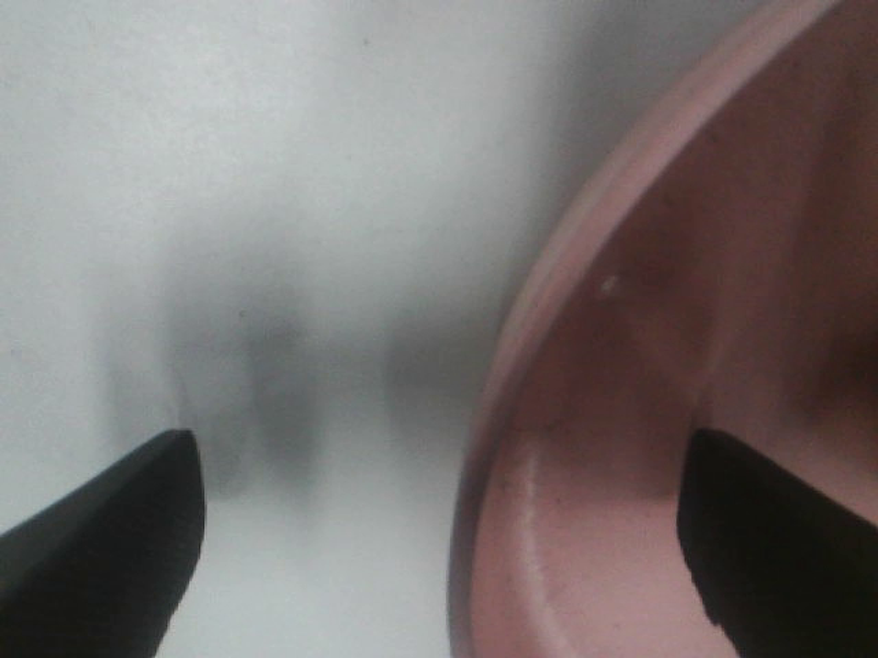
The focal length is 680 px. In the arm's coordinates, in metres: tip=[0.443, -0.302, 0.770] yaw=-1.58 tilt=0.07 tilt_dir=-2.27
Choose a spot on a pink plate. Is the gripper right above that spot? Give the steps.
Pink plate: at (659, 384)
Going straight down, the gripper lands at: (438, 463)
Gap right in the picture ≈ 0.038 m
Gap up in the picture ≈ 0.017 m
Picture right, in the arm's axes = (cos(yaw), sin(yaw)) = (cos(-1.58), sin(-1.58)) = (-0.009, -1.000)
Picture up, in the arm's axes = (-sin(yaw), cos(yaw)) = (1.000, -0.009)
Move = gap right × picture right + gap up × picture up = 0.038 × (-0.009, -1.000) + 0.017 × (1.000, -0.009) = (0.017, -0.038) m
Target = tip + move = (0.443, -0.302) + (0.017, -0.038) = (0.460, -0.340) m
Length of the move = √(0.017² + (-0.038)²) = 0.042 m
Lined up (within 0.02 m)? 0.042 ≥ 0.02, so no
